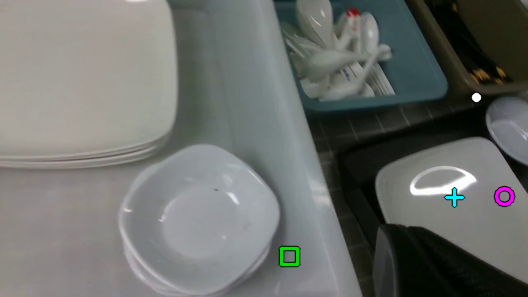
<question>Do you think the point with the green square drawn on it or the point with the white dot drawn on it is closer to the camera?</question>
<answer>point with the green square drawn on it</answer>
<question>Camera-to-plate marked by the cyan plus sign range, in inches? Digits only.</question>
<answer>20.3</answer>
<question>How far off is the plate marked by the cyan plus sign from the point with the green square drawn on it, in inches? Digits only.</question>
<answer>11.6</answer>
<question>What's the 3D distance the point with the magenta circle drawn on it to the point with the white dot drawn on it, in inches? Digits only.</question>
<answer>5.9</answer>
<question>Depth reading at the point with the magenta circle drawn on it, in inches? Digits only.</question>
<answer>21.1</answer>
